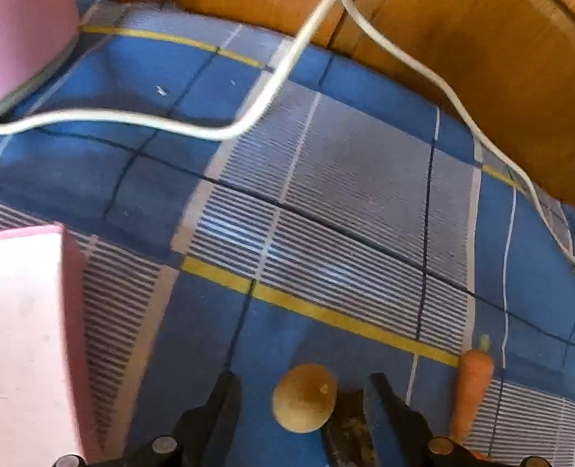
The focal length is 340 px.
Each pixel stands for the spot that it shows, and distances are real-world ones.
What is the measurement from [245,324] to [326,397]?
0.152 ft

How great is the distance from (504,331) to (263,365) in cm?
16.6

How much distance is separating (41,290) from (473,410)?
0.731ft

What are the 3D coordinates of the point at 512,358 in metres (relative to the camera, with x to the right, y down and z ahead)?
(0.153, 0.079, 0.179)

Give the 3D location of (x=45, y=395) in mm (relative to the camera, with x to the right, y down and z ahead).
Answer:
(-99, 59, 98)

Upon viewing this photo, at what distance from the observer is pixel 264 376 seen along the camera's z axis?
13.3 centimetres

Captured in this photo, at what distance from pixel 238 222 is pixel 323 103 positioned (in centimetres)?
11.2

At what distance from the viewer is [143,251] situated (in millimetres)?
139

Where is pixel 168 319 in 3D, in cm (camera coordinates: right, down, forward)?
(-5.0, 3.4, 13.0)

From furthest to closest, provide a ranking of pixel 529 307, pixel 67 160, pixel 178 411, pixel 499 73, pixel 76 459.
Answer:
1. pixel 499 73
2. pixel 529 307
3. pixel 67 160
4. pixel 178 411
5. pixel 76 459

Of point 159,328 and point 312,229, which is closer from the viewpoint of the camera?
point 159,328

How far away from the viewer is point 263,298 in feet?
0.48

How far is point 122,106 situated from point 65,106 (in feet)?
0.13

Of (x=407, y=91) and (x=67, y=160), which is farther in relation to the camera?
(x=407, y=91)

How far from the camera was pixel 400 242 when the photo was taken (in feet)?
0.61

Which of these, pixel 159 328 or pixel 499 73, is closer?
pixel 159 328

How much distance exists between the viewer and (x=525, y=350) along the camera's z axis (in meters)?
0.19

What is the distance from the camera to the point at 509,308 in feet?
0.64

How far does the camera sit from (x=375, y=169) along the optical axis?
205 mm

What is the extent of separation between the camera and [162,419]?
111 mm

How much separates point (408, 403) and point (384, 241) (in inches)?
3.49

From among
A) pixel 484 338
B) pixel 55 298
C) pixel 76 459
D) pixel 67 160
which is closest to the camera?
pixel 76 459

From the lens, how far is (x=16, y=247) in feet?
0.33
